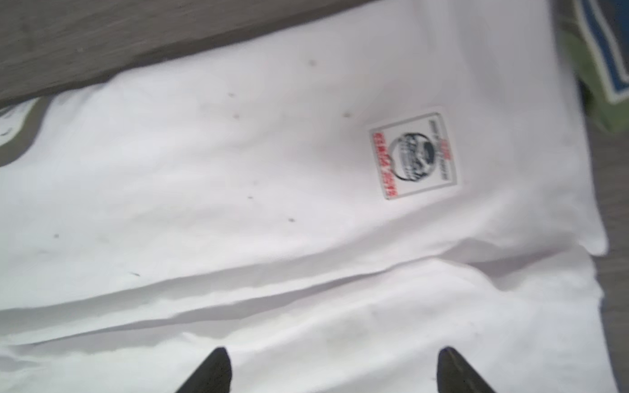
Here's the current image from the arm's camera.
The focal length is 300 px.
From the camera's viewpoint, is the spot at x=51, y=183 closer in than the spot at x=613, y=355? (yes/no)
No

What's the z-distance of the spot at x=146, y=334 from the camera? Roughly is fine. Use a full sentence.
The camera depth at the spot at x=146, y=334 is 21 cm.

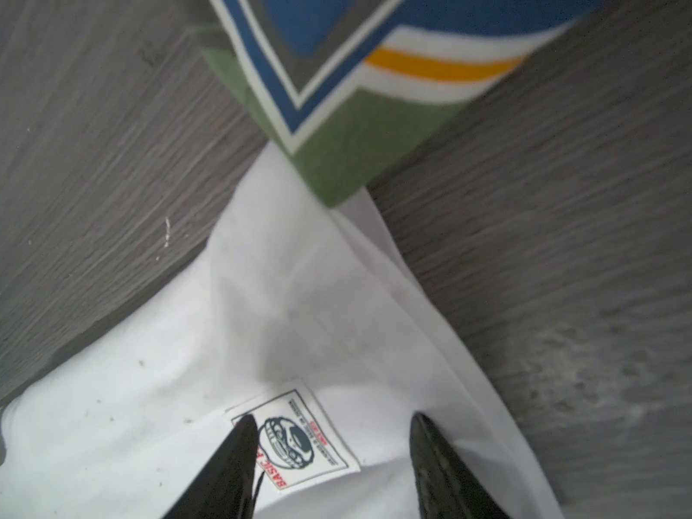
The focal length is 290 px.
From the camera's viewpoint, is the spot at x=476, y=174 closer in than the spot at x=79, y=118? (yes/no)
Yes

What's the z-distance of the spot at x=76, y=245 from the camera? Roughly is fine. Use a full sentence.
The camera depth at the spot at x=76, y=245 is 14 cm.

